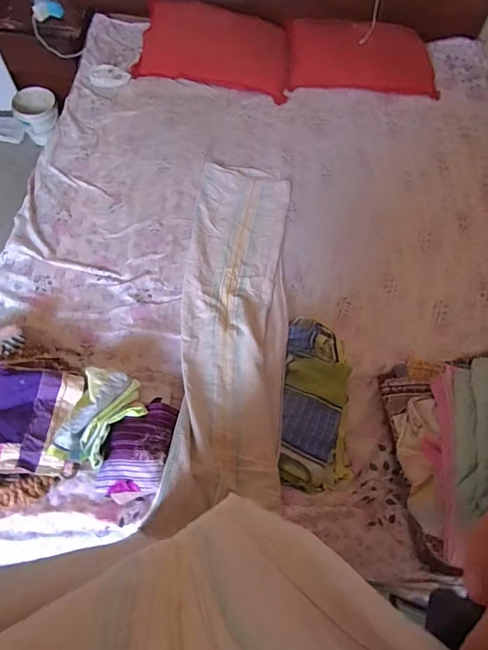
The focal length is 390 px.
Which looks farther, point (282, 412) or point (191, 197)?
point (191, 197)

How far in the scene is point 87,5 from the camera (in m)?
1.735

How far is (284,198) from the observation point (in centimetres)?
130.8

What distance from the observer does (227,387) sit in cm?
98.0

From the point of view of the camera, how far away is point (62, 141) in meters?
1.380

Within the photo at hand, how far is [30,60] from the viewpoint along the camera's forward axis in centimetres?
175.3

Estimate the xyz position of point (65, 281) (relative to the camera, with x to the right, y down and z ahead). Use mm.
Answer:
(-521, -126, 1141)

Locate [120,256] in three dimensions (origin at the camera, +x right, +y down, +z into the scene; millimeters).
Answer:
(-377, -211, 1193)

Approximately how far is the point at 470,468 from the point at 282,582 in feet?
2.035

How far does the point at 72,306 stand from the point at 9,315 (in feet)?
0.548

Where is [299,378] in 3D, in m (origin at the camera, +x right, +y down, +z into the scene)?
(0.140, 0.136, 0.981)

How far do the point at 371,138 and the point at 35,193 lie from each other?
120.4 centimetres

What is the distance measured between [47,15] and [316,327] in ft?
5.840

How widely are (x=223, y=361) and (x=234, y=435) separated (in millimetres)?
193

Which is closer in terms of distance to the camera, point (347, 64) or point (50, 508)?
point (50, 508)

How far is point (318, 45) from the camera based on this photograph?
5.225 ft

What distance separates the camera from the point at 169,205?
127.5 cm

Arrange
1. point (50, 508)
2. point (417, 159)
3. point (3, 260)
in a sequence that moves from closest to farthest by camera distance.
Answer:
point (50, 508)
point (3, 260)
point (417, 159)

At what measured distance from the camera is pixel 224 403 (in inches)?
37.72

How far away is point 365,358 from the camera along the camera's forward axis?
43.37 inches

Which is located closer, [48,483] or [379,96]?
[48,483]

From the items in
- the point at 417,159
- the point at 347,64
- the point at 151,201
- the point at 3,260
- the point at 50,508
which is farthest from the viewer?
the point at 347,64

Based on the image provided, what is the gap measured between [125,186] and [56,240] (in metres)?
0.303
